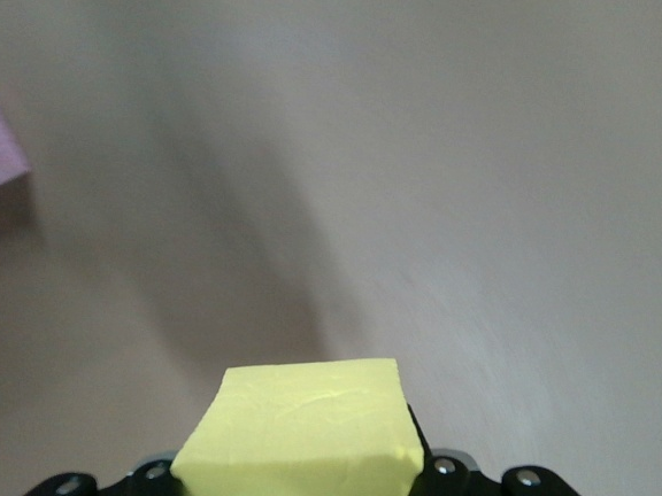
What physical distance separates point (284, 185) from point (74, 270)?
119 millimetres

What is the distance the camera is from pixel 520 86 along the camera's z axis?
0.775 ft

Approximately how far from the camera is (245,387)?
0.15m

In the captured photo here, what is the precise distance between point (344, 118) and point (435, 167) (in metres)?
0.05

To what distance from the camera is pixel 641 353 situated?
0.790ft

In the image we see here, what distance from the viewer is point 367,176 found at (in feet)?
0.78

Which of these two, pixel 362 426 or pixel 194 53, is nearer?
pixel 362 426

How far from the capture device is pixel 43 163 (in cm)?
23.4

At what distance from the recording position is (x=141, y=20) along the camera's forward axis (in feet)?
0.77

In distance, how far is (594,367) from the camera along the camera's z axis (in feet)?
0.79

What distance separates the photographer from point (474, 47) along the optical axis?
0.772 feet

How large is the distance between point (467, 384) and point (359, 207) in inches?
4.48

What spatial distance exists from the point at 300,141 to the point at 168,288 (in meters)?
0.10

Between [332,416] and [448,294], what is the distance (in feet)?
0.44

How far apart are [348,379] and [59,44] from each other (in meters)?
0.23

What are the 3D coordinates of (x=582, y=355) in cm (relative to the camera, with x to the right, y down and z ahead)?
(14.0, 6.0, 24.1)

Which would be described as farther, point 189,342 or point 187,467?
point 189,342

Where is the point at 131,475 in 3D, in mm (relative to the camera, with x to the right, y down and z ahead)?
(-50, 57, 110)

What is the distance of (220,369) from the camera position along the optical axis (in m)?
0.24

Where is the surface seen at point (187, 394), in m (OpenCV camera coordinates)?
(-0.077, 0.079, 0.238)

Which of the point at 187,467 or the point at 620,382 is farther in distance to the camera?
the point at 620,382
